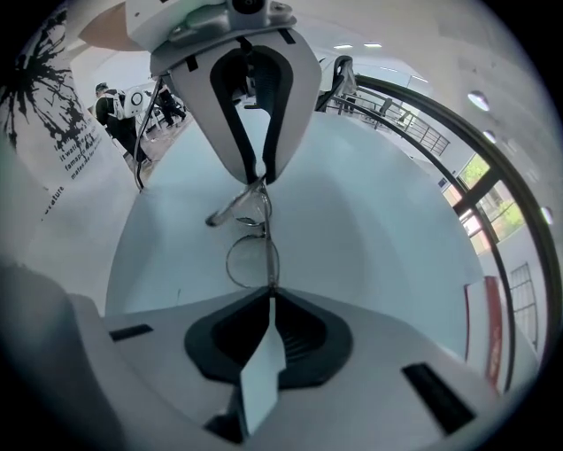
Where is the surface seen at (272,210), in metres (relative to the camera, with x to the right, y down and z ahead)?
(-0.012, -0.020, 0.176)

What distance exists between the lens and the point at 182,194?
0.593 ft

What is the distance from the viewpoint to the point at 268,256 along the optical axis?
0.14 metres

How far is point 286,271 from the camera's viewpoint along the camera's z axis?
13.6cm

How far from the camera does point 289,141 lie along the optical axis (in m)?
0.07

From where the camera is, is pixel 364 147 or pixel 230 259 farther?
pixel 364 147

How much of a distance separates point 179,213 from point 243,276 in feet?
0.44

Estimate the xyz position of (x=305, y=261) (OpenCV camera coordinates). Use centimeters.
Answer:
(2.7, 4.0, 14.3)

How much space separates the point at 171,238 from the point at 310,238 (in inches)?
6.96

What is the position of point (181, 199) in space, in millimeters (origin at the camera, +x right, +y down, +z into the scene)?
(-154, -40, 175)

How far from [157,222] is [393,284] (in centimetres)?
33.0

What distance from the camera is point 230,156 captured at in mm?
71

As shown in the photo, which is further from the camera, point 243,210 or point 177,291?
point 243,210

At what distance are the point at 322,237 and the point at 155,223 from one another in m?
0.23

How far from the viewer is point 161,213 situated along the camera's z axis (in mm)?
159

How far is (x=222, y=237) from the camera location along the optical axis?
14.9cm

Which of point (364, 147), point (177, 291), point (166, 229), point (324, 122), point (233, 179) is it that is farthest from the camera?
point (324, 122)

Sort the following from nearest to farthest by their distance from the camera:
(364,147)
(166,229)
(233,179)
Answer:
1. (166,229)
2. (233,179)
3. (364,147)

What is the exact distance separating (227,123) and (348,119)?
2.453ft

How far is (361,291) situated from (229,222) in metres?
0.17

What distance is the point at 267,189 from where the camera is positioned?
0.645 feet

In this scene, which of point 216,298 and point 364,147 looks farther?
point 364,147

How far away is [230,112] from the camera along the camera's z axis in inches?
2.38
